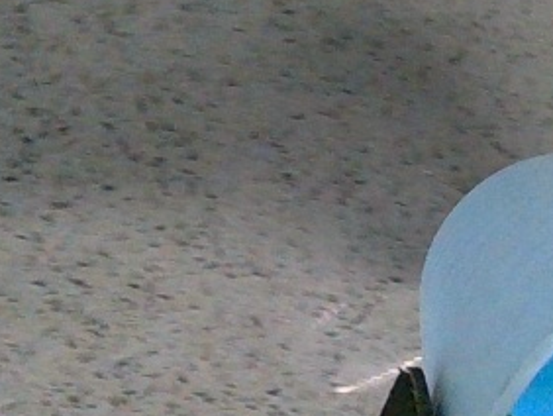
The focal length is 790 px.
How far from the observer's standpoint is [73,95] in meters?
0.193

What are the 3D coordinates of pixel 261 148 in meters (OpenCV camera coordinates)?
(-0.003, -0.015, 0.197)

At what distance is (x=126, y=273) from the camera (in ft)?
0.629

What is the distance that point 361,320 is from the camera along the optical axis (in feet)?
0.647

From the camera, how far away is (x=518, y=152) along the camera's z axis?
0.204 meters

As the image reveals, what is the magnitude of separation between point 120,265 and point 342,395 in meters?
0.063

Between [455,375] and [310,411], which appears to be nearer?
[455,375]

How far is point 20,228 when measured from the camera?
0.190 metres

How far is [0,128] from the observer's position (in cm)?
19.1

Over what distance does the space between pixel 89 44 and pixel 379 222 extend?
8.3cm

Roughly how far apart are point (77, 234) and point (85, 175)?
14 millimetres

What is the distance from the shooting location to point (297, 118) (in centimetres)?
19.9

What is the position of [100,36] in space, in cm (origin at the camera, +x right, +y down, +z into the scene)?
(-4.2, -4.1, 19.5)

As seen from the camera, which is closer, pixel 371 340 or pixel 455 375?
pixel 455 375

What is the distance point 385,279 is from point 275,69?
0.060 meters

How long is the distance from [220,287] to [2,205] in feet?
0.177

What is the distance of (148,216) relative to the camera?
193 mm

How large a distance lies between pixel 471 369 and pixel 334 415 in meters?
0.116

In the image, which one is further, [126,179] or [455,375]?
[126,179]

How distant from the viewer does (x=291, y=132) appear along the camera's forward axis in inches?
7.81

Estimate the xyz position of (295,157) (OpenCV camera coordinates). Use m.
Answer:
(0.005, -0.012, 0.198)
